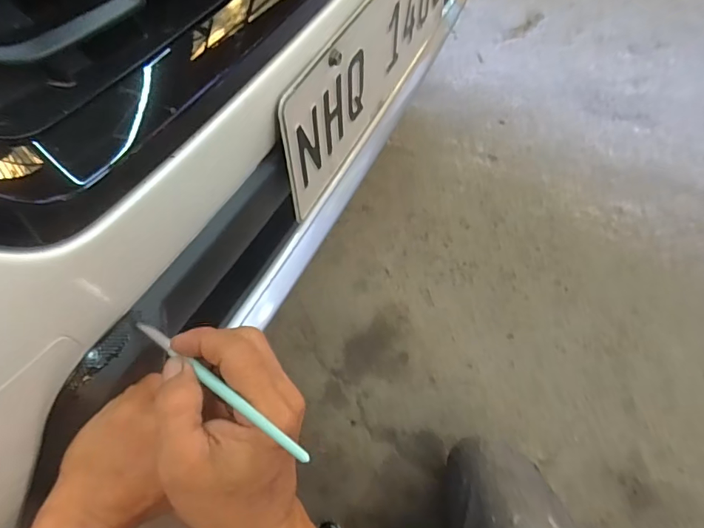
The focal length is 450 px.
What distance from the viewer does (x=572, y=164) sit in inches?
43.10

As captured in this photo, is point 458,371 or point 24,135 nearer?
point 24,135

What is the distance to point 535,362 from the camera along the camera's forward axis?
833 mm

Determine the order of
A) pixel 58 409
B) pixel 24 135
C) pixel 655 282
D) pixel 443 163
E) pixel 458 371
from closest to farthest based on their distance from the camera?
pixel 24 135 → pixel 58 409 → pixel 458 371 → pixel 655 282 → pixel 443 163

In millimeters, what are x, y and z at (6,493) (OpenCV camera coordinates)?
(-216, 144, 265)

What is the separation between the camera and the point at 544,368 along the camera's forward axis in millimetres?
828

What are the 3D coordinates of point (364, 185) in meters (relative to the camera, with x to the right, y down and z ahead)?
(0.028, -0.178, 1.038)

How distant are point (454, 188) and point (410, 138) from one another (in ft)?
0.59

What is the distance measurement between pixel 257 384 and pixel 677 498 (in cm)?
78.9

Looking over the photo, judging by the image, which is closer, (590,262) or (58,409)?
(58,409)

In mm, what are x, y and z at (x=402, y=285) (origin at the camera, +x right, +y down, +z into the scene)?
(100, 44, 921)

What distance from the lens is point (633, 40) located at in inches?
51.86

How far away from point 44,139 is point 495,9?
1529mm

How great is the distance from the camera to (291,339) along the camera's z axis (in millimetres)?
841

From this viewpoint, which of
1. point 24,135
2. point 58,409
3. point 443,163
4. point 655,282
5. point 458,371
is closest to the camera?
point 24,135

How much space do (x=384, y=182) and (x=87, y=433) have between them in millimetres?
874

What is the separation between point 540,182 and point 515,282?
0.28m

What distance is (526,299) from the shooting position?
0.90 meters

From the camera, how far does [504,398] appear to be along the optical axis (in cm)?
80.1

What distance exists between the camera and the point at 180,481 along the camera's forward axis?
213 millimetres

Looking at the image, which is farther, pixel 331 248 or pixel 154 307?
pixel 331 248

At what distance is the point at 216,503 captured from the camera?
0.711 feet

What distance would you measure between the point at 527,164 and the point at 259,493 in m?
1.05
